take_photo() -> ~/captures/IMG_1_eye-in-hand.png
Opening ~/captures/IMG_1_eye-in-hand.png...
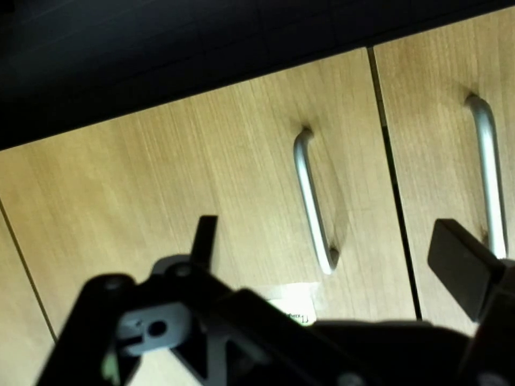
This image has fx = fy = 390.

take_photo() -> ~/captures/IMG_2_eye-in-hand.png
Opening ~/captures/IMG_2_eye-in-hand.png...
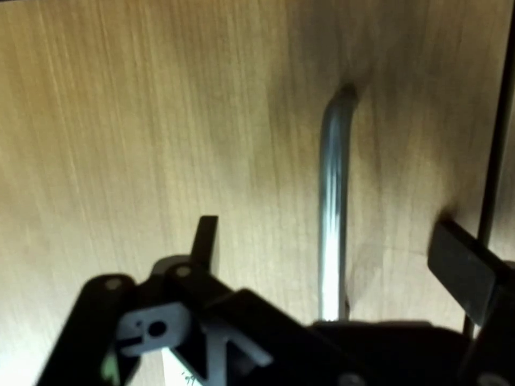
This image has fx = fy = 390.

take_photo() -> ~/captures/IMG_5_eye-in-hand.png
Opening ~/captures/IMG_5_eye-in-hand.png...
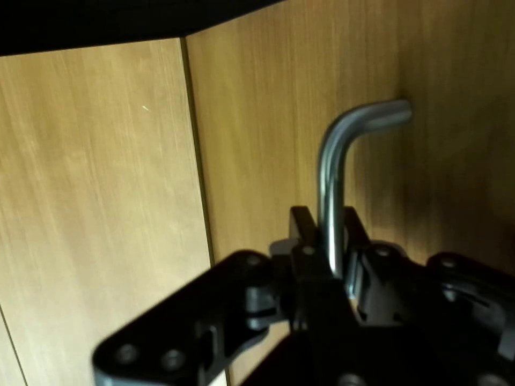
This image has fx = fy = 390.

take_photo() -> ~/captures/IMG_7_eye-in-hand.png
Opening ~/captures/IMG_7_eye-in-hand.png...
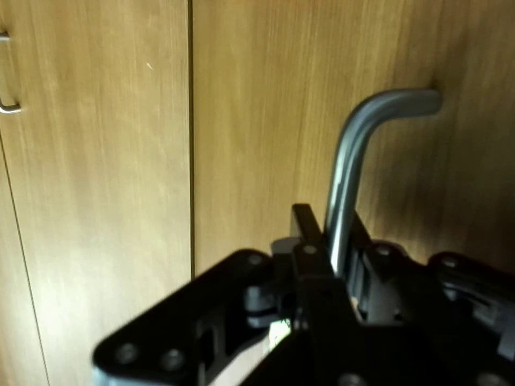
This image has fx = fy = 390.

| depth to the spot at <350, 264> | 146 millimetres |
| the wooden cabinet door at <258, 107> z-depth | 398 millimetres |
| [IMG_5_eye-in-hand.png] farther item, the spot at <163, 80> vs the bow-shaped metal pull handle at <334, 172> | the spot at <163, 80> |
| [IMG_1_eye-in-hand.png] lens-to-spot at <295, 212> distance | 310 millimetres |
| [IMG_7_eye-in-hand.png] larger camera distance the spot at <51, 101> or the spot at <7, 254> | the spot at <7, 254> |
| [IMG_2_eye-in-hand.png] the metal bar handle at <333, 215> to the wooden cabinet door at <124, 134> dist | 109 millimetres |
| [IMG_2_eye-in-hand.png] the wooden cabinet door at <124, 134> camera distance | 190 millimetres |
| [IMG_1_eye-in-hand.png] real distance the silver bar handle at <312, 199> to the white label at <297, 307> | 112 millimetres |
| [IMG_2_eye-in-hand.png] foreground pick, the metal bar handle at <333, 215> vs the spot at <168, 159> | the metal bar handle at <333, 215> |
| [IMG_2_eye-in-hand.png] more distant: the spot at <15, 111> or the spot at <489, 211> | the spot at <15, 111> |
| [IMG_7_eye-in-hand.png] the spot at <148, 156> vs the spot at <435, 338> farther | the spot at <148, 156> |
